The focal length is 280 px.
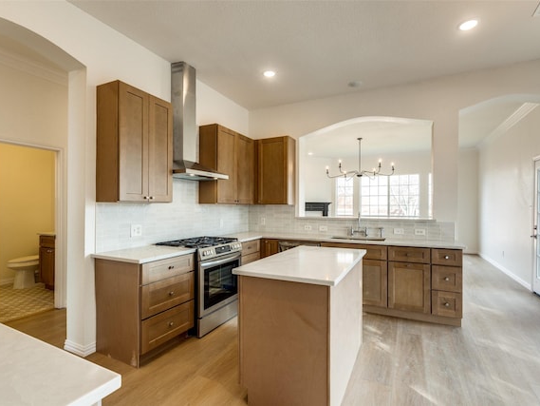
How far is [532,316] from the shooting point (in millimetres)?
3317

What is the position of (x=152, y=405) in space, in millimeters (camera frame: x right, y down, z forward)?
(-784, 1350, 1925)

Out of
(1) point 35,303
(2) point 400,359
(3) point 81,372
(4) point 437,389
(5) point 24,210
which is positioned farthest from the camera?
(5) point 24,210

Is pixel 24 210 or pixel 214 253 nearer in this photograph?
pixel 214 253

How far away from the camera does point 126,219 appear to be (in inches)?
114

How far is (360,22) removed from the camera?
8.38ft

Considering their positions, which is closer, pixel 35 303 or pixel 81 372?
pixel 81 372

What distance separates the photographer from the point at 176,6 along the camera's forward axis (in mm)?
2407

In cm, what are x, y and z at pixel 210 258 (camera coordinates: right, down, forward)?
(-62, 57, 298)

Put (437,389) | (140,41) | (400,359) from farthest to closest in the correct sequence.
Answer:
(140,41), (400,359), (437,389)

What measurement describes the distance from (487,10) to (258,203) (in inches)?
133

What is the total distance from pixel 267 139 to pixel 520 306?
4159 mm

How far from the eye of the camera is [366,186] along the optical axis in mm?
8821

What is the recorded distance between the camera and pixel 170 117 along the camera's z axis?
3.01 meters

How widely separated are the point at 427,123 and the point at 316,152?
4.67 m

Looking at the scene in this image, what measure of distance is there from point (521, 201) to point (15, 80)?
7.54 meters

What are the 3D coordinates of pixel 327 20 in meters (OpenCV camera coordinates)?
(0.52, -1.64, 2.54)

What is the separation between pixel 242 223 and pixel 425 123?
308 centimetres

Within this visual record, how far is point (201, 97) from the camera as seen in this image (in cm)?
389

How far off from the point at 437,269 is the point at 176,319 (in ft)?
9.27

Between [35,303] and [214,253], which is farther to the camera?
[35,303]

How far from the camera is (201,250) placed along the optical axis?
2.87 m

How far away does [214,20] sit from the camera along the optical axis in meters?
2.58
